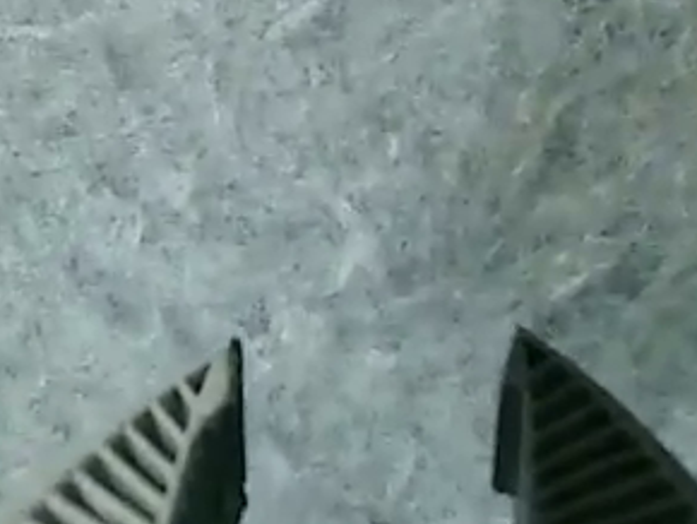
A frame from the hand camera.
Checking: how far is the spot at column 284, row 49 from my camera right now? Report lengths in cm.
21.1 centimeters
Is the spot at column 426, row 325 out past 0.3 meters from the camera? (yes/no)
no
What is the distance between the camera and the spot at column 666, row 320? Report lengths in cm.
19.7 centimeters
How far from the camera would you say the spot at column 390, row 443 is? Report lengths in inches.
8.0 inches
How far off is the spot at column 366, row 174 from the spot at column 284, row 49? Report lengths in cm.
3.0 centimeters
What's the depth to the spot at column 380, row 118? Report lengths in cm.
20.7 centimeters
